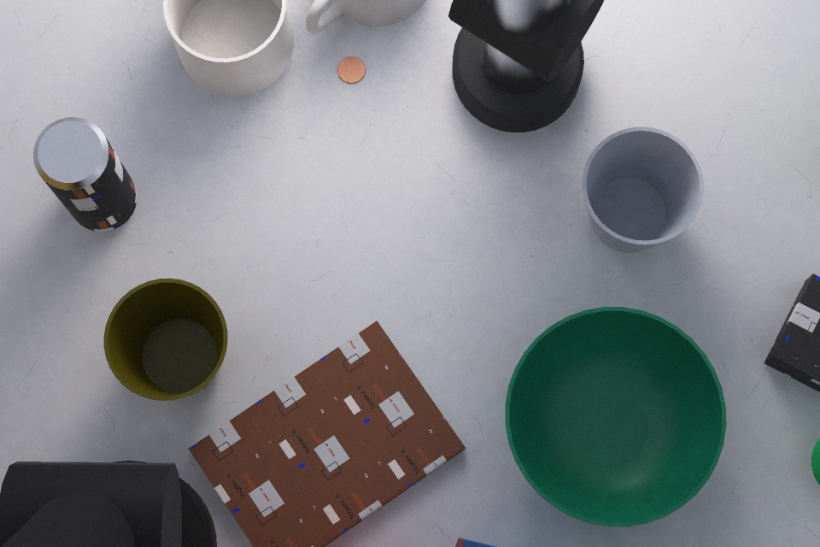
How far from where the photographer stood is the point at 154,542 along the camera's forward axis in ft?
3.534

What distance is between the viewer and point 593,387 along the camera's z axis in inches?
51.42

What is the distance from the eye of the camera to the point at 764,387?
1309mm

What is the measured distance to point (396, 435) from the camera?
129.2 cm

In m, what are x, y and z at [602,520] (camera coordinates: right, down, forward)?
(0.138, 0.176, 1.241)

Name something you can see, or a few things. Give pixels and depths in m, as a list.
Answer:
- can (85, 173): 1.208 m

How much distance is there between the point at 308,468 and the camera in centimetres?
128.7

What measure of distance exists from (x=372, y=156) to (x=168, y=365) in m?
0.225

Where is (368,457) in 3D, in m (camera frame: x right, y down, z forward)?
(-0.031, 0.137, 1.289)

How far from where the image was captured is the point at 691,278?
1327 mm

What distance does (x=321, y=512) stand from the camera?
50.42 inches

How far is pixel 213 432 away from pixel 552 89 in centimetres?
36.4

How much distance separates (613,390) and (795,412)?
13.8cm

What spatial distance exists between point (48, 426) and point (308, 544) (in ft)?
0.712

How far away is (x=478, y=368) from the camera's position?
1.313m
